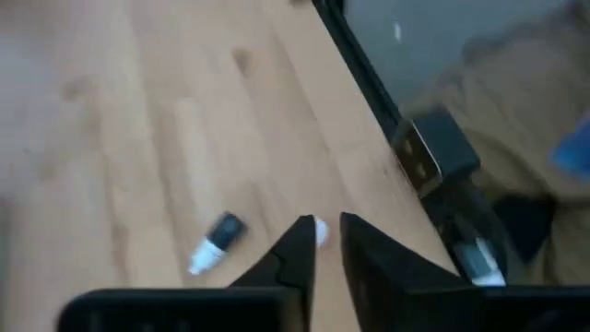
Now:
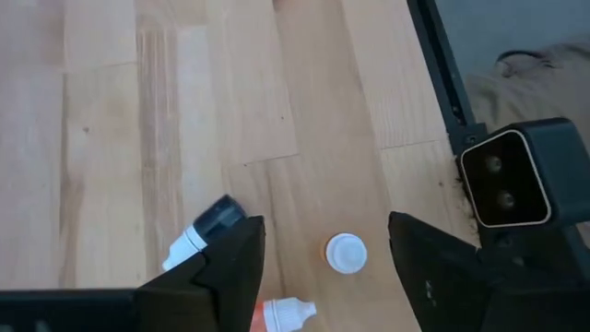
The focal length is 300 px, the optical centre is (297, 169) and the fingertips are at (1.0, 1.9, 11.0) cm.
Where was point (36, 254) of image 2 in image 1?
[101, 282]
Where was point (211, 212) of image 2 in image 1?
[220, 227]
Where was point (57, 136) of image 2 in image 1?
[105, 200]
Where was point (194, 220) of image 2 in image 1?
[209, 235]
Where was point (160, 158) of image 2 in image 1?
[177, 197]
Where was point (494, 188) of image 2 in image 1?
[413, 163]
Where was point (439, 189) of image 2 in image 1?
[384, 176]
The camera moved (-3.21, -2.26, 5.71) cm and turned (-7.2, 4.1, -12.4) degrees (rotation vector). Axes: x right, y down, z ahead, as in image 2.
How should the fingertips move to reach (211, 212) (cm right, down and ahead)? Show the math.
In image 1: (220, 227)
Lens distortion: small
Without the rotation = (220, 227) rotated by (7.2, -4.1, 12.4) degrees = (191, 169)
Shift in y = 169 - 212 = -43 px
Pixels from centre = 169 - 169 = 0 px
Depth = (focal length * move down - pixels from centre * move ahead) / shift = (300 * (-2.26) - 0 * 5.71) / (-43) = (-678 - 0) / (-43) = -678 / (-43) = 15.8 cm
Right of the camera = (x - centre x) * depth / focal length = (211 - 297) * 15.8 / 300 = -4.5 cm
Down from the camera = (y - centre y) * depth / focal length = (212 - 169) * 15.8 / 300 = 2.3 cm
From the fingertips = (right, down, depth) - fingertips = (-4.5, 2.3, 15.8) - (1.0, 1.9, 11.0) = (-5.5, 0.4, 4.8) cm
Between the fingers? no
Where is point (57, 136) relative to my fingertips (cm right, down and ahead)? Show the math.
In image 1: (105, 200)
Lens distortion: small
Without the rotation = (105, 200) rotated by (7.2, -4.1, 12.4) degrees = (74, 116)
Shift in y = 116 - 136 = -20 px
Pixels from centre = 116 - 169 = -53 px
Depth = (focal length * move down - pixels from centre * move ahead) / shift = (300 * (-2.26) - (-53) * 5.71) / (-20) = (-678 - (-302.63)) / (-20) = -375.37 / (-20) = 18.8 cm
Right of the camera: about -15.3 cm
Down from the camera: about -2.0 cm
From the fingertips = (right, down, depth) - fingertips = (-15.3, -2.0, 18.8) - (1.0, 1.9, 11.0) = (-16.3, -3.9, 7.8) cm
Between the fingers? no
